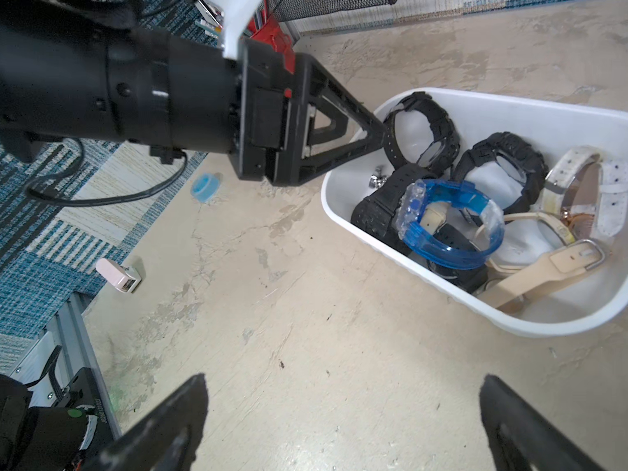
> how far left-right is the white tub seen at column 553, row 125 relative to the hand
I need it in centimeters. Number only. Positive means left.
-16.9
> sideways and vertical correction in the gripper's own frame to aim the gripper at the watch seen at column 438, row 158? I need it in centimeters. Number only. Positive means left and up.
-9.2, 3.0
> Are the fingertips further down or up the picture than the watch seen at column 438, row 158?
down
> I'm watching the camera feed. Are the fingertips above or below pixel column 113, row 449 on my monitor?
above
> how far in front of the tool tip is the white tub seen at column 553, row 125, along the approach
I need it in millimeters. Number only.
179
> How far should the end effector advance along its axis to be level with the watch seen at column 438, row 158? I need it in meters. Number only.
0.220
